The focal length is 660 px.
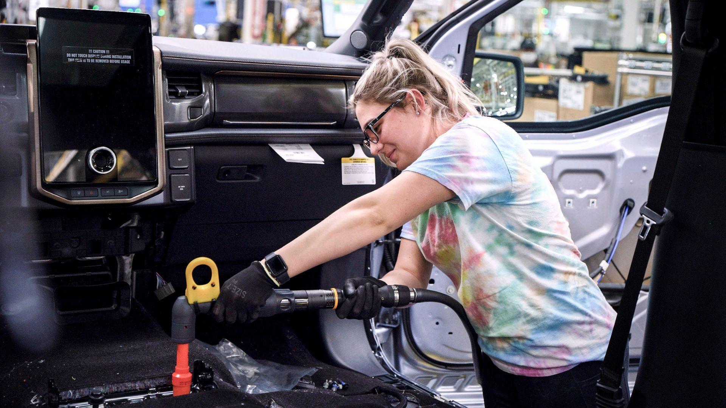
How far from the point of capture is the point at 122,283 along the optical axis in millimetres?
2238

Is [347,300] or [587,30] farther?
[587,30]

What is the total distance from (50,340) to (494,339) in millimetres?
1445

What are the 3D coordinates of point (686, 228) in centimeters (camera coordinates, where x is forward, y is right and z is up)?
(89, 44, -3)

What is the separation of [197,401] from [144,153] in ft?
2.23

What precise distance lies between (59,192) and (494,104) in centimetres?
169

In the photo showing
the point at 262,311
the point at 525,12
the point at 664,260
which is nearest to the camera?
the point at 664,260

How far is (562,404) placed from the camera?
5.08 feet

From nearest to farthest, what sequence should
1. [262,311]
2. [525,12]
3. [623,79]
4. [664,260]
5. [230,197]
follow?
1. [664,260]
2. [262,311]
3. [230,197]
4. [623,79]
5. [525,12]

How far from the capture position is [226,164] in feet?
6.86

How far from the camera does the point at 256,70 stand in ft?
6.73

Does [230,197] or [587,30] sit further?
[587,30]

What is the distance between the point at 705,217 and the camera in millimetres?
864

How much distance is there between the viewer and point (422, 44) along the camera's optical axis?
2.42m

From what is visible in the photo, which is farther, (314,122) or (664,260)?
(314,122)

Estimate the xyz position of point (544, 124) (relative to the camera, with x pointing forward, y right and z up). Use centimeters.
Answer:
(264, 73, 32)

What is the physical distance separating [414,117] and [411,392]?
0.93 m

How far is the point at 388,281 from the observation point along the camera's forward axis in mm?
1795

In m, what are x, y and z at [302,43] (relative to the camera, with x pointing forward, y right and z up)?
(6.33, -0.58, 1.54)

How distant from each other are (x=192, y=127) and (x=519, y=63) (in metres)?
1.31

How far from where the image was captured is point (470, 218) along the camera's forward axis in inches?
59.9

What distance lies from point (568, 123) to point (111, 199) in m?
1.77

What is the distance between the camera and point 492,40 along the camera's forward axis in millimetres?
8320
